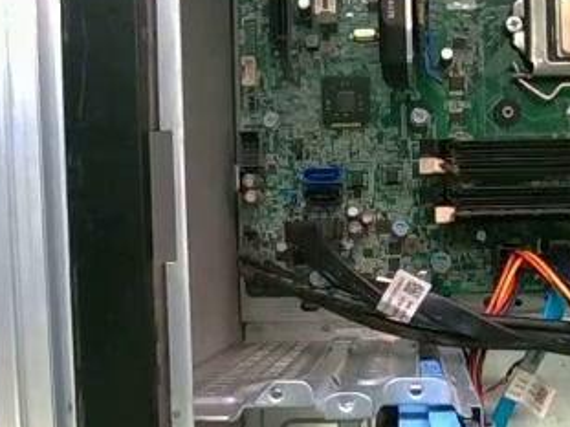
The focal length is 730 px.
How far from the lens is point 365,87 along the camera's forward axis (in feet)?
1.070

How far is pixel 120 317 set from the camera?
176 mm

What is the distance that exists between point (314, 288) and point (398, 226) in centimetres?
5.8

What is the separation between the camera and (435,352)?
0.843 feet

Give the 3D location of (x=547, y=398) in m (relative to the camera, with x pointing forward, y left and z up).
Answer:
(0.264, -0.100, -0.071)

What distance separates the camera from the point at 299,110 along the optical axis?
33.1 centimetres

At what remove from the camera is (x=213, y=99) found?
29.8cm

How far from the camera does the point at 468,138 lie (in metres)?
0.317

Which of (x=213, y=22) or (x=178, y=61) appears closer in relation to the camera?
(x=178, y=61)

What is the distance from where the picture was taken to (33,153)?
14.50 inches

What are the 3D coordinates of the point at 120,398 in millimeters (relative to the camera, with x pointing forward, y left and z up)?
(176, 39, -44)

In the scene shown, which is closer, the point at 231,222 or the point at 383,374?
the point at 383,374

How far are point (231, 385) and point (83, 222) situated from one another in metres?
0.072

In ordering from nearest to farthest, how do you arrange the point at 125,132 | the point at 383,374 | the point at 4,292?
the point at 125,132 → the point at 383,374 → the point at 4,292

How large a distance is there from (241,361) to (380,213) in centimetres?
9.5

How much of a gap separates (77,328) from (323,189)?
163 millimetres

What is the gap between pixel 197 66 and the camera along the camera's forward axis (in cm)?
27.6

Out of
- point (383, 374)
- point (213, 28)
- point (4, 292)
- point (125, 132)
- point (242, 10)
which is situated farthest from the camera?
point (4, 292)

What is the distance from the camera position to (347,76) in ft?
1.076

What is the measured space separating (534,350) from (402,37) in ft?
0.424

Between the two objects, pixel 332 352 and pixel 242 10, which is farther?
pixel 242 10

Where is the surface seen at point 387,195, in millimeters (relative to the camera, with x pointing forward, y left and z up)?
(322, -46, 8)

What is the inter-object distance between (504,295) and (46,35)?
0.248 m
